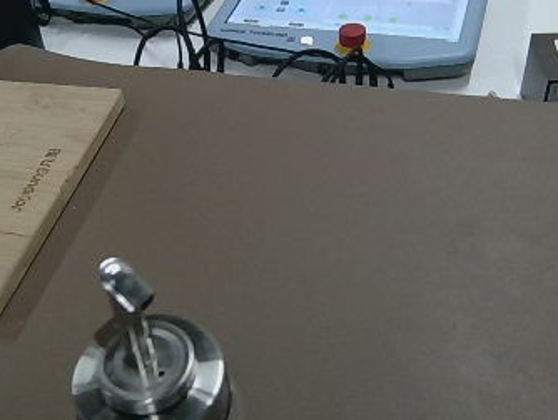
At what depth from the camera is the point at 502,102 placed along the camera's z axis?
2.013 ft

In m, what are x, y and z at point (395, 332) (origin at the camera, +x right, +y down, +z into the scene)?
(0.067, 0.071, 0.462)

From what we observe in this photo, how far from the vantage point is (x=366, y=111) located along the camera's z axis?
2.022 feet

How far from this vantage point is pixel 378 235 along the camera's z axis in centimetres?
52.0

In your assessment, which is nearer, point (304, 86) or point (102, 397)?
point (102, 397)

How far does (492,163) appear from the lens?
22.25 inches

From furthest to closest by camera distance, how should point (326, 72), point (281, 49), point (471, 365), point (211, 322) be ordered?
1. point (281, 49)
2. point (326, 72)
3. point (211, 322)
4. point (471, 365)

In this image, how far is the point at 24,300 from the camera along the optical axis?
49.1 cm

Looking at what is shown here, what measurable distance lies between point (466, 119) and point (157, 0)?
46.2 cm

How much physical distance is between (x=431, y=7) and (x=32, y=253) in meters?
0.547

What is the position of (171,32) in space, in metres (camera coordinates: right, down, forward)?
(-0.127, -0.209, 0.899)

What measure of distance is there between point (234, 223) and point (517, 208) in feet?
0.621

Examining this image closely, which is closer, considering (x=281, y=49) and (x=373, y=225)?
(x=373, y=225)

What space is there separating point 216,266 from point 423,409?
0.158 meters

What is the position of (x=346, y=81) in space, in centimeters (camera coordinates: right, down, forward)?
(6.4, -12.3, 74.0)

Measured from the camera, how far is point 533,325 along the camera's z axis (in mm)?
462

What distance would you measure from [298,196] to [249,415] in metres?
0.177

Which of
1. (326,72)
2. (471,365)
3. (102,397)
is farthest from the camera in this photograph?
(326,72)

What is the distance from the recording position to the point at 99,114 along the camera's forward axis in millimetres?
604

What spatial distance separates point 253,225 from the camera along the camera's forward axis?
53.2 centimetres

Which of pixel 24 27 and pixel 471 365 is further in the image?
pixel 24 27

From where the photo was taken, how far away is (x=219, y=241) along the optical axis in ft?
1.710

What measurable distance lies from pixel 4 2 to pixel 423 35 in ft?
1.449
